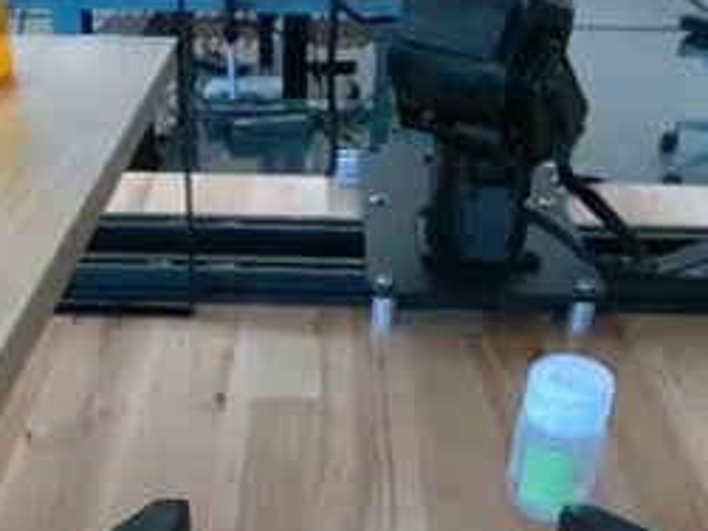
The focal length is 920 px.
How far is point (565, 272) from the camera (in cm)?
48.4
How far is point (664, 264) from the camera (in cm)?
49.2
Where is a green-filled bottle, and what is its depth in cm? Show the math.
Location: (557, 433)
Edges: (542, 522), (577, 353)
Apparent size = sqrt((577 - 542)^2 + (522 - 353)^2) = 173 px
Physical size ≈ 6.8 cm
Distance = focal length * physical size / apparent size = 920 * 6.8 / 173 = 36.2 cm
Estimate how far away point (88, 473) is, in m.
0.39
